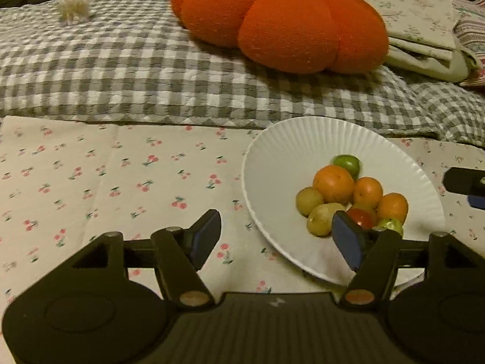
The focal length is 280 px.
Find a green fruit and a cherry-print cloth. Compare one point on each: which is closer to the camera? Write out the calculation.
Green fruit: at (348, 162), depth: about 29.7 cm
Cherry-print cloth: at (57, 184), depth: about 22.4 cm
Depths: 22.4 < 29.7
Answer: cherry-print cloth
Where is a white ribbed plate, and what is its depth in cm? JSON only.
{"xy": [281, 162], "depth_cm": 28.5}
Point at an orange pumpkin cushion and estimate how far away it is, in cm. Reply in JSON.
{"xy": [290, 29], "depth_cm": 31.4}
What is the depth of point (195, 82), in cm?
33.1
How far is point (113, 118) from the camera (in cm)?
29.8
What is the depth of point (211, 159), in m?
0.298
